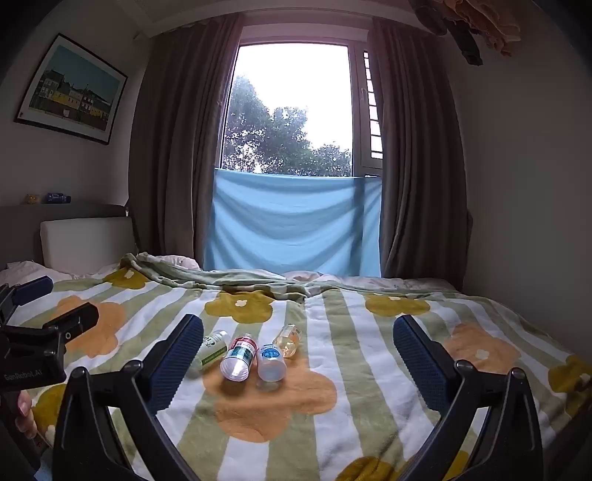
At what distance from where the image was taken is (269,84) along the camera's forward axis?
1.231m

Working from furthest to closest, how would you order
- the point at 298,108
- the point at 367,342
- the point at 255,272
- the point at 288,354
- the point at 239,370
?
the point at 298,108 → the point at 255,272 → the point at 367,342 → the point at 288,354 → the point at 239,370

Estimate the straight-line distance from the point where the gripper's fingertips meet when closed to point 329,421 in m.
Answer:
0.304

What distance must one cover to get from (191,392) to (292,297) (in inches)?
21.25

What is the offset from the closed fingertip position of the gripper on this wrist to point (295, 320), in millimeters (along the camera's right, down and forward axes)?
(-4, 176, 559)

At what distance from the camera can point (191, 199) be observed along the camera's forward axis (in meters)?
1.154

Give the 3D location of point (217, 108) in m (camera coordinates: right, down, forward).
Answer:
(-0.471, -0.856, 1.103)

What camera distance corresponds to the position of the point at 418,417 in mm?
275

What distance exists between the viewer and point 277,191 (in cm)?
132.6

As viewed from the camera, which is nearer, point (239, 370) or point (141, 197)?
point (239, 370)

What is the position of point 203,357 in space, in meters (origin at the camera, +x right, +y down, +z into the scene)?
(-0.201, 0.226, 0.423)

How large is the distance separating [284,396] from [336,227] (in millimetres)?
1127

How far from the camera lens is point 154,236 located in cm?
122.6

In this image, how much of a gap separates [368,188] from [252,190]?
0.712 meters

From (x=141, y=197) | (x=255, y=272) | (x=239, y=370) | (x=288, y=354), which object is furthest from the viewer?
(x=141, y=197)

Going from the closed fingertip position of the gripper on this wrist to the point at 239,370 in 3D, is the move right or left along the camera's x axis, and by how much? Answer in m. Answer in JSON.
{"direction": "left", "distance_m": 0.113}

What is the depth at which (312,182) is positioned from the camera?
133.4cm

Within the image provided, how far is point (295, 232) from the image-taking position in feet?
4.487

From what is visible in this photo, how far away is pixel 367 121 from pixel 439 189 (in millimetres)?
624

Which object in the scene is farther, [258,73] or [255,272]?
[258,73]

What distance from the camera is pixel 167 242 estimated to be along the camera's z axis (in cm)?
118.2

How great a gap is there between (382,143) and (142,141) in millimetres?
1496

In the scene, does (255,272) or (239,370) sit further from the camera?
(255,272)

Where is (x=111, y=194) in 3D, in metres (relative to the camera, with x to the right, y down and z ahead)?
(-1.174, -0.366, 1.054)

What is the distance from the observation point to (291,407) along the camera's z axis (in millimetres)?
338

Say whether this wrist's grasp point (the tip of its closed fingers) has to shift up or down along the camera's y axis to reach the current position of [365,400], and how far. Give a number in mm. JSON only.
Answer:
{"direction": "down", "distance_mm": 241}

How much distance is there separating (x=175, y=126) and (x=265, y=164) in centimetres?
62.6
